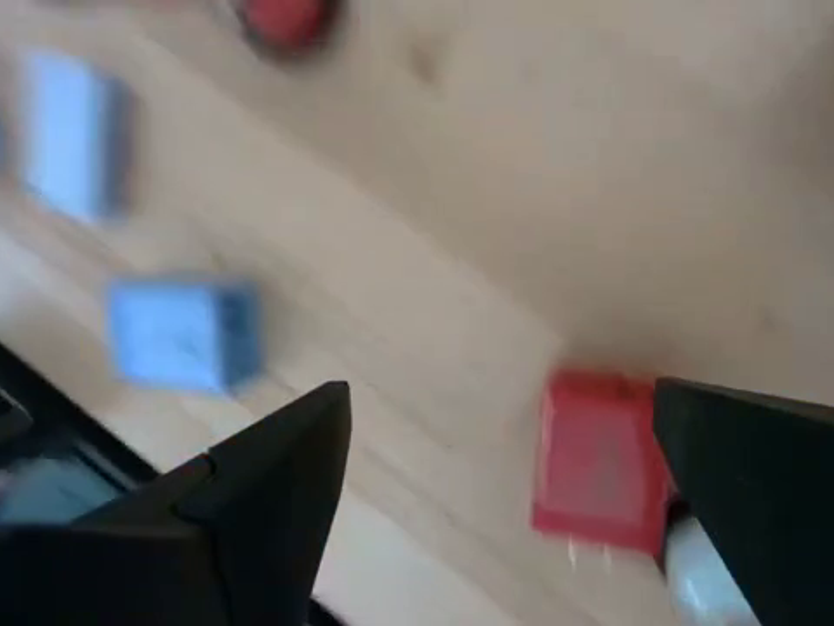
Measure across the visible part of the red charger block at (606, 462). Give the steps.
Actual size: about 5.8 cm
Edges: (598, 542), (615, 375)
Size in the image = sqrt((615 - 598)^2 + (542 - 375)^2) = 168 px
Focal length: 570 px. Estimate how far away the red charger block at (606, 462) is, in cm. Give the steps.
Distance = focal length * actual size / size in the image = 570 * 5.8 / 168 = 19.7 cm
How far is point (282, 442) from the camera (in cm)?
7.7
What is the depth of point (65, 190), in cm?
24.1
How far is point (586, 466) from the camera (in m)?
0.191
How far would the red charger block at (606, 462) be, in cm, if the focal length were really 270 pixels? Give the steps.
Distance = focal length * actual size / size in the image = 270 * 5.8 / 168 = 9.3 cm
